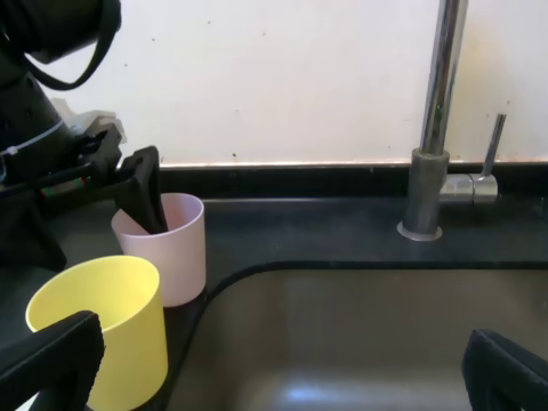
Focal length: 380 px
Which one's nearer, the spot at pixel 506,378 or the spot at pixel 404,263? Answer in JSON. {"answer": "spot at pixel 506,378"}
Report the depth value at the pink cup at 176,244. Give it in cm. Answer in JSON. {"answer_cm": 30.4}
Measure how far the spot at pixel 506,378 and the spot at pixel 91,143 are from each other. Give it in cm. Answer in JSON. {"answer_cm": 28.3}
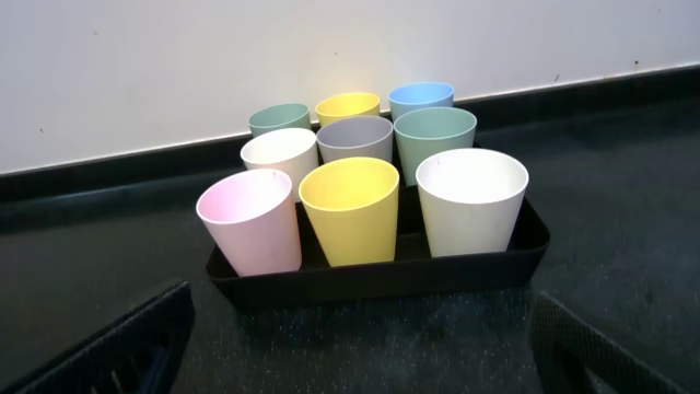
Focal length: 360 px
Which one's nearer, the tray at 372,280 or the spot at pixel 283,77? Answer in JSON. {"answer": "tray at 372,280"}
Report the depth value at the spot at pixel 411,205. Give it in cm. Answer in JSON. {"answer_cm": 33.1}
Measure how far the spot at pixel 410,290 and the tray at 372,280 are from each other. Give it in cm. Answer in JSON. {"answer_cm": 3.3}
